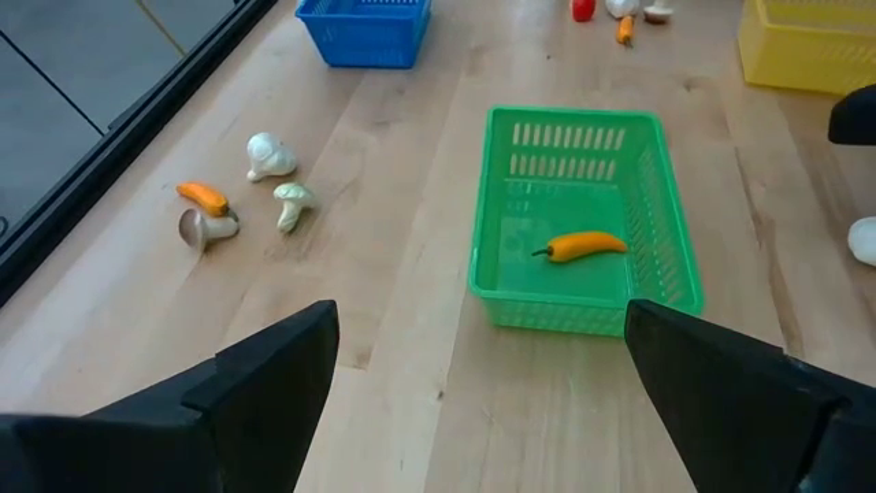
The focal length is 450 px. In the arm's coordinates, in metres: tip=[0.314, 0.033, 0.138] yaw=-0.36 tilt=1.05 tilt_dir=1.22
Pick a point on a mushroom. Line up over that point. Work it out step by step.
Mushroom: pixel (201, 228)
Where the gripper would land: (471, 475)
Error right in the picture ≈ -0.180 m
Error up in the picture ≈ 0.152 m
Picture right, in the arm's axes = (cos(yaw), sin(yaw)) = (cos(-0.36), sin(-0.36)) = (0.936, -0.352)
Picture up, in the arm's axes = (-sin(yaw), cos(yaw)) = (0.352, 0.936)
Move = error right * picture right + error up * picture up = -0.180 * (0.936, -0.352) + 0.152 * (0.352, 0.936) = (-0.115, 0.206) m
New position = tip + move = (0.314, 0.033) + (-0.115, 0.206) = (0.199, 0.239) m
Distance to move = sqrt((-0.115)^2 + 0.206^2) = 0.236 m
Lined up before moving (within 0.02 m)? 0.236 >= 0.02, so no
